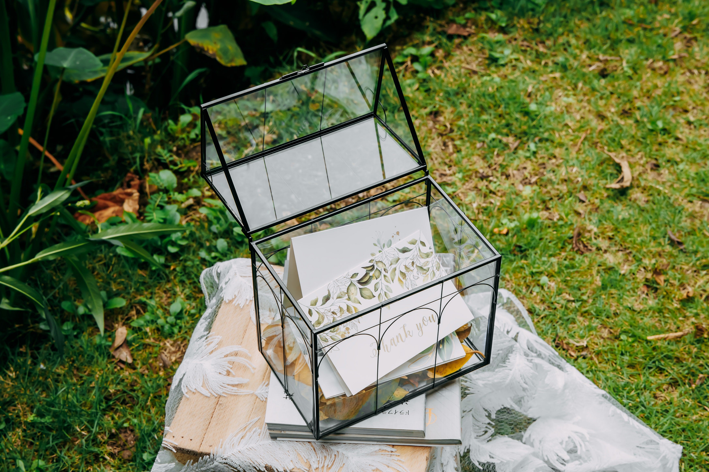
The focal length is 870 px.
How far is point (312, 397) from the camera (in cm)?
97.4
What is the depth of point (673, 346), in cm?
138.5
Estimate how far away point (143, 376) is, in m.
1.382
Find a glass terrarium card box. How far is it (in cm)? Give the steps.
Location: (349, 240)
Endpoints: (286, 76), (408, 398)
Apparent size = √((408 − 286)² + (398 − 76)²) = 344 px
True size ≈ 40.9 cm
Distance from the camera = focal length × true size / apparent size = 870 × 40.9 / 344 = 103.4 cm
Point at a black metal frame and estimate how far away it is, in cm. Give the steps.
Location: (325, 214)
Endpoints: (283, 76), (408, 398)
Apparent size = √((408 − 283)² + (398 − 76)²) = 345 px
True size ≈ 39.7 cm
Distance from the camera = focal length × true size / apparent size = 870 × 39.7 / 345 = 100.1 cm
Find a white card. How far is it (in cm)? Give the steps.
Location: (389, 320)
Endpoints: (328, 355), (440, 266)
Apparent size = √((440 − 328)² + (355 − 266)²) = 143 px
True size ≈ 16.4 cm
Distance from the camera = focal length × true size / apparent size = 870 × 16.4 / 143 = 99.8 cm
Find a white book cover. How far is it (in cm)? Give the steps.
Location: (432, 421)
Endpoints: (271, 438), (459, 414)
Apparent size = √((459 − 271)² + (438 − 414)²) = 190 px
True size ≈ 22.8 cm
Distance from the camera = focal length × true size / apparent size = 870 × 22.8 / 190 = 104.4 cm
